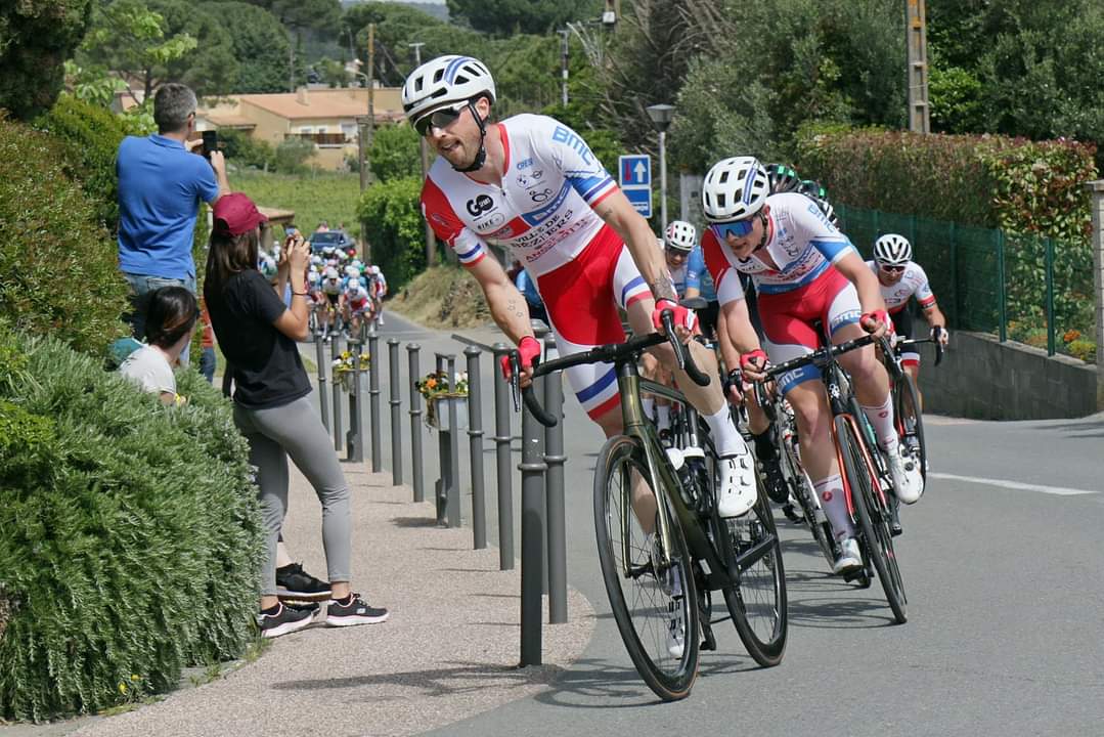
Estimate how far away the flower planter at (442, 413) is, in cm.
1312.5
